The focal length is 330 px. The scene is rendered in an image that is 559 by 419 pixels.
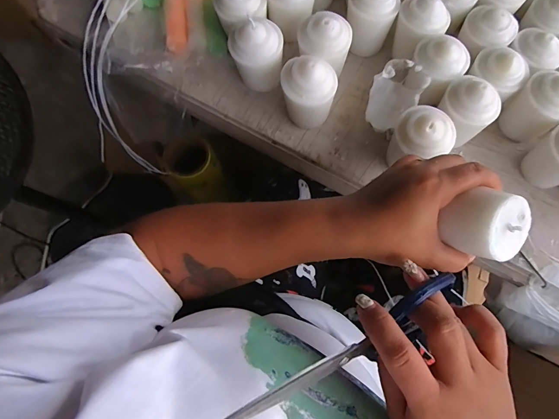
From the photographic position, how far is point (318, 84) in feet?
1.074

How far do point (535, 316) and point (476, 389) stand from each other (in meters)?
0.255

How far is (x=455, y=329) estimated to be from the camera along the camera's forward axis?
0.184 meters

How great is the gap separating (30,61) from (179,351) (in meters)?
1.656

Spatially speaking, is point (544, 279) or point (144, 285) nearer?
point (144, 285)

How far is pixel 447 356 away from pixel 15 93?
0.713 metres

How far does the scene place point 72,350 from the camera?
7.49 inches

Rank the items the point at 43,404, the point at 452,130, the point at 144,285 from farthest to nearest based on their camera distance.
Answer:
the point at 452,130
the point at 144,285
the point at 43,404

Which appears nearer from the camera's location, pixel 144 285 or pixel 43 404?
pixel 43 404

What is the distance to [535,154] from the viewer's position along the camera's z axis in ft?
1.101

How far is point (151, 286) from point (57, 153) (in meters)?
1.262

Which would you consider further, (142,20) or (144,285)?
(142,20)

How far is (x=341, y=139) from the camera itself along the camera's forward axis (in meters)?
0.382

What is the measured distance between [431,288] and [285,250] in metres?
0.114

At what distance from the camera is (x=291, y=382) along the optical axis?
6.74 inches

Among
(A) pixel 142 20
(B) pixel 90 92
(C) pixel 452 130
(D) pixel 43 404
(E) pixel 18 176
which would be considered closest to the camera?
(D) pixel 43 404

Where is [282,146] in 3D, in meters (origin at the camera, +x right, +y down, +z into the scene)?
(0.005, -0.074, 0.392)

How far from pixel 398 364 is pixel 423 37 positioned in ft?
1.076

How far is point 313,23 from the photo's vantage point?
0.347 meters

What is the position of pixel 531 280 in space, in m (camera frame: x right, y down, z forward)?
(0.276, 0.077, 0.334)

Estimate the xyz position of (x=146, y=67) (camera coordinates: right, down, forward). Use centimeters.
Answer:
(-15.1, -16.5, 40.9)

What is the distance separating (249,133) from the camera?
401 mm

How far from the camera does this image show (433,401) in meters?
0.177
